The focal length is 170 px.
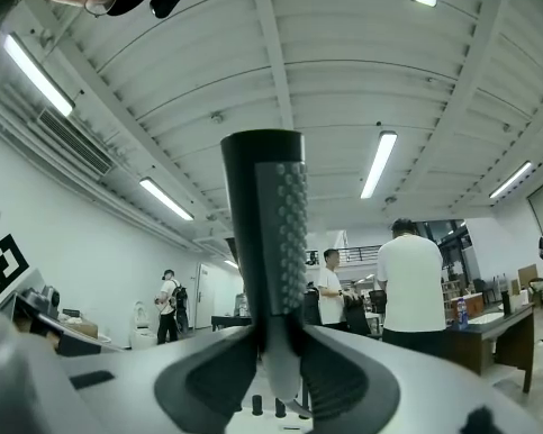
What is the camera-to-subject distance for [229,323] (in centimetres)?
258.5

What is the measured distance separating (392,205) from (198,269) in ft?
18.478

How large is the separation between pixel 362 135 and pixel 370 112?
0.319 metres

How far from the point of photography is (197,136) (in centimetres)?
199.6

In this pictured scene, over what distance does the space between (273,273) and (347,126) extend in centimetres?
229.2

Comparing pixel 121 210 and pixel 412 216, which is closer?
pixel 121 210

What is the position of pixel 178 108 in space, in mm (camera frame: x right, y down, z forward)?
(-1005, -1201, 1620)

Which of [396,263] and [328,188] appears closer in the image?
[396,263]

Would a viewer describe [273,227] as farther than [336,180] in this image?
No

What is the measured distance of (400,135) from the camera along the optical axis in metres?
1.826

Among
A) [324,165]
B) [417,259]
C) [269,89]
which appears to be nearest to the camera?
[417,259]

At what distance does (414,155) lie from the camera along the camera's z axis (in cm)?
205.9

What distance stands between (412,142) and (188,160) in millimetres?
3122

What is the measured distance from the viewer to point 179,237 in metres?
3.969

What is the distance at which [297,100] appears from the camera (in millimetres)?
1638

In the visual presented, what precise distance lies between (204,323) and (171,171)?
4.748m

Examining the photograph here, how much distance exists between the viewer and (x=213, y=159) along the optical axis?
7.704 feet

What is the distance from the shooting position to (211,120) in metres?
1.821

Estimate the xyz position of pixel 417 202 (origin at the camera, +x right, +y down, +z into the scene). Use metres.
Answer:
(3.169, -0.414, 3.039)

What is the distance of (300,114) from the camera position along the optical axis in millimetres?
1774

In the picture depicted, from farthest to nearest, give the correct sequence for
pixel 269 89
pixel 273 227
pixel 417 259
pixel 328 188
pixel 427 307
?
pixel 328 188 → pixel 269 89 → pixel 417 259 → pixel 427 307 → pixel 273 227

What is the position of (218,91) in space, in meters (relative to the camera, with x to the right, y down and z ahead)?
(-0.528, -1.264, 1.520)

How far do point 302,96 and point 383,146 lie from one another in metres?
1.024
